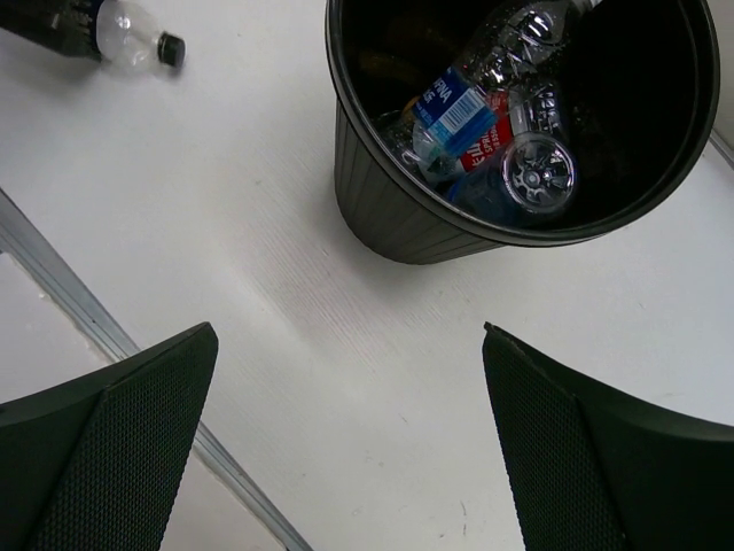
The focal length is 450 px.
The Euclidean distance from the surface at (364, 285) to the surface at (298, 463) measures 197 mm.
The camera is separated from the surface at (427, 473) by 479 mm.
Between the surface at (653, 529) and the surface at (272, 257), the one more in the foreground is the surface at (653, 529).
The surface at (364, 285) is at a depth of 491 mm.
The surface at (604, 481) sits 74 mm from the camera.
